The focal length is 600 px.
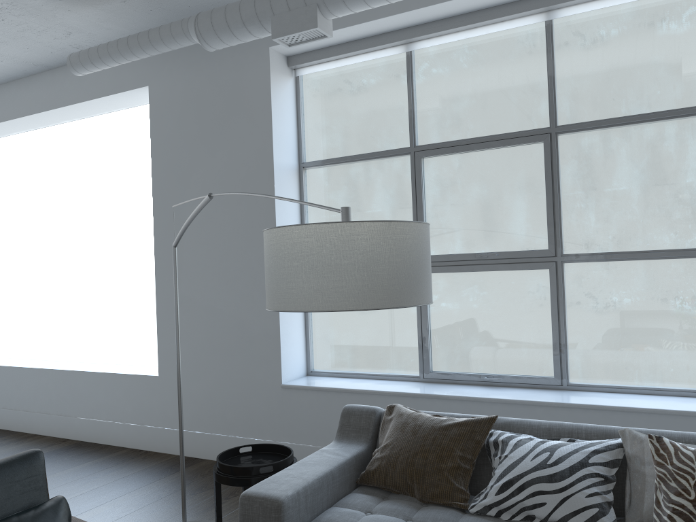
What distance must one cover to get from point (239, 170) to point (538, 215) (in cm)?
1615

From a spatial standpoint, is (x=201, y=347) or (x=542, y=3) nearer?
(x=542, y=3)

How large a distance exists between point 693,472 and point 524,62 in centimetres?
1901

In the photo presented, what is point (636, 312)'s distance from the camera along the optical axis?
1891cm

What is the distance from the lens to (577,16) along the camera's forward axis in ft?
61.1

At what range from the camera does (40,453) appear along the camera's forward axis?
2.38 metres

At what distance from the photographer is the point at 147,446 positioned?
4.75 metres

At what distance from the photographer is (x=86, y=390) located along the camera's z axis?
16.7 ft

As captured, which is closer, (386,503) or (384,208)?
(386,503)

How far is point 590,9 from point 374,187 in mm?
13697

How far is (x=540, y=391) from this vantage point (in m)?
3.57

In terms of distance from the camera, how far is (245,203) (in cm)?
430

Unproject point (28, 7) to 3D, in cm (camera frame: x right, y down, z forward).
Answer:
(-216, -172, 408)

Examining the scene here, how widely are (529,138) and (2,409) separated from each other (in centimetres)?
521

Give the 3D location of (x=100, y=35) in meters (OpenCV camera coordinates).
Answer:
(-1.88, -1.72, 4.59)

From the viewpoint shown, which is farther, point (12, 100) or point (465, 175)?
point (465, 175)

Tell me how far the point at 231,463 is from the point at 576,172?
17.2 meters

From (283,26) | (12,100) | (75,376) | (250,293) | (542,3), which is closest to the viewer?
(283,26)

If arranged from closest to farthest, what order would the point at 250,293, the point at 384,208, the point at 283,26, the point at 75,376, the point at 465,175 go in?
1. the point at 283,26
2. the point at 250,293
3. the point at 75,376
4. the point at 384,208
5. the point at 465,175

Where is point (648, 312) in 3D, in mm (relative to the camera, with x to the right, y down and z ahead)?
(9447, 1612, 18932)

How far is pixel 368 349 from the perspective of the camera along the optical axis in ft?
53.0

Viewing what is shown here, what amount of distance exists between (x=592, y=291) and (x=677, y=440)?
17.6m

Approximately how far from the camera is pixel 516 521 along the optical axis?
2.24m
